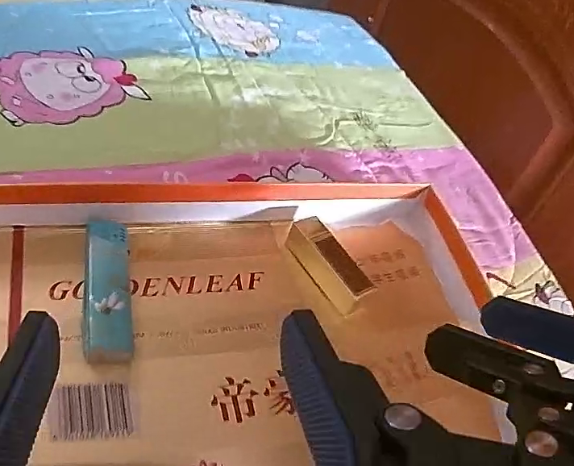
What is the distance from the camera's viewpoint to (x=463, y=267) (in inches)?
11.90

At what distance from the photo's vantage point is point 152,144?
1.046 ft

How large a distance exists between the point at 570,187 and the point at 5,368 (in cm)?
68.3

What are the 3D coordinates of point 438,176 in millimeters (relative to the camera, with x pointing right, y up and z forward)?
(130, 45, 406)

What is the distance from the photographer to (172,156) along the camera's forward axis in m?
0.318

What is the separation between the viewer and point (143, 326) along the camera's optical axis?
0.749 ft

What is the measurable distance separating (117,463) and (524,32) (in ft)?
2.321

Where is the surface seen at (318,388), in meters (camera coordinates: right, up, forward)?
(0.007, -0.031, 0.097)

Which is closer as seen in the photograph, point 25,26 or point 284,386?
point 284,386

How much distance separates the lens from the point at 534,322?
19.8 cm

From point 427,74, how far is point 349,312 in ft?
2.151

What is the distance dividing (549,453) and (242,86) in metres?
0.369

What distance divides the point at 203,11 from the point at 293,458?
43.5 cm

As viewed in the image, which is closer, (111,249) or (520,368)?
(520,368)

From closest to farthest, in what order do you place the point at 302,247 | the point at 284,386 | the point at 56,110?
the point at 284,386, the point at 302,247, the point at 56,110

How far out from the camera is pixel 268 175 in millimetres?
335

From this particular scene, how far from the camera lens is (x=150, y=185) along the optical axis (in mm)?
252

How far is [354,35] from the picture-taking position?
1.812 feet

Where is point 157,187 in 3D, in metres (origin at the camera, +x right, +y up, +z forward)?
(-0.068, 0.024, 0.255)

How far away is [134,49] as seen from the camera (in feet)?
1.285

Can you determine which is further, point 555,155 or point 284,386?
point 555,155

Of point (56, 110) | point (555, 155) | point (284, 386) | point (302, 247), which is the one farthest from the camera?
point (555, 155)

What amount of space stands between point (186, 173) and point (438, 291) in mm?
179
